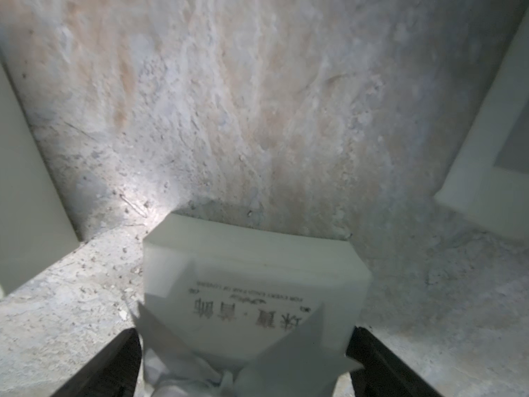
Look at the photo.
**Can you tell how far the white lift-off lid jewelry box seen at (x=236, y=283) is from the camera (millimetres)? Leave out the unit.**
75

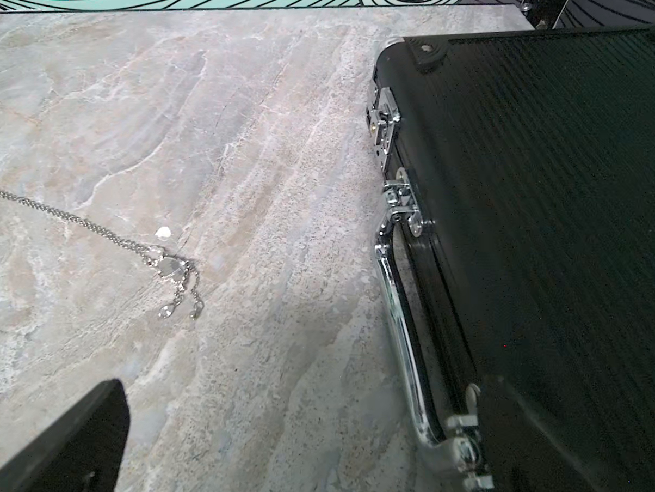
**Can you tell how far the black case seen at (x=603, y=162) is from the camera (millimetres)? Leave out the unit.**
164

